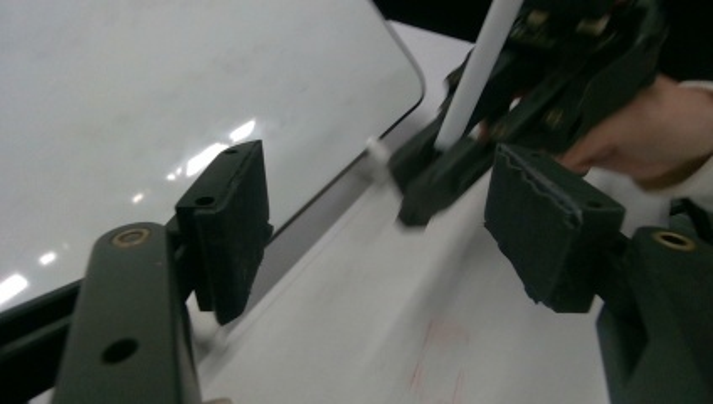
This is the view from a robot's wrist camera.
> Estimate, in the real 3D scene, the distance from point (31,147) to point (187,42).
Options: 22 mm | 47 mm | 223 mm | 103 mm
103 mm
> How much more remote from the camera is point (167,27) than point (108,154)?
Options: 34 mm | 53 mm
34 mm
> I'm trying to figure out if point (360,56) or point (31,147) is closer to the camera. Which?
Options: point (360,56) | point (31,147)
point (31,147)
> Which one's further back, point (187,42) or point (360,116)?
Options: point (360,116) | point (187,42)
point (360,116)
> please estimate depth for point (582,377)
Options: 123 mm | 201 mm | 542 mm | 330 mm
201 mm
